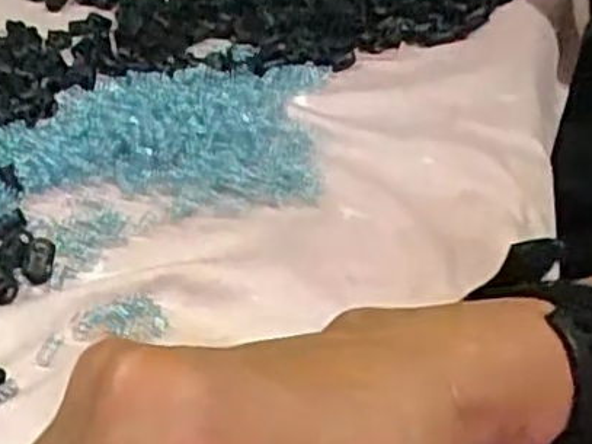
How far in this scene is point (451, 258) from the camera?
42.3 centimetres

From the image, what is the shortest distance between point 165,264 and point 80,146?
105 millimetres

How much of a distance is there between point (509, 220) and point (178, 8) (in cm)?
30.1

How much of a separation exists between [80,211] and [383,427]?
0.897ft

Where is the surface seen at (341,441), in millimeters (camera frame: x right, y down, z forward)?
(9, 47, 192)

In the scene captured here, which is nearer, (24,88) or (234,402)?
(234,402)

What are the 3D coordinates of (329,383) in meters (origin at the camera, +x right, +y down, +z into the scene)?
(0.007, 0.037, 0.202)

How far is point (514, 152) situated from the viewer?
0.501 meters

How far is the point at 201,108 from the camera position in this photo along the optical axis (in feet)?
1.655

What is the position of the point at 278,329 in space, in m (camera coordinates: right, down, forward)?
(-0.009, 0.047, 0.384)

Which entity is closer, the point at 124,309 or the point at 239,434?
the point at 239,434

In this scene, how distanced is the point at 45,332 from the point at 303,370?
0.640 ft

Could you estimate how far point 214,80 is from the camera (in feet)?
1.758

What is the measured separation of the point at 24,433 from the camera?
31.8 centimetres

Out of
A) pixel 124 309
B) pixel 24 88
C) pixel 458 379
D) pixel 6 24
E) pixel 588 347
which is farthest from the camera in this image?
pixel 6 24

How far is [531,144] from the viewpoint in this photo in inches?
19.99

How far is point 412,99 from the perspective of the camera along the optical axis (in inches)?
21.34

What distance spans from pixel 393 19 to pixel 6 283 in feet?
1.145

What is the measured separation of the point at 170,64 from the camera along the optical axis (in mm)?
559

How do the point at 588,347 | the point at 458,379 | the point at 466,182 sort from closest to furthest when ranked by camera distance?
the point at 458,379 → the point at 588,347 → the point at 466,182

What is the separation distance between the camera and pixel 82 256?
1.342 ft

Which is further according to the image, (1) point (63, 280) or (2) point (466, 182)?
(2) point (466, 182)

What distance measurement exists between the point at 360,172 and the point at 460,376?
263 millimetres
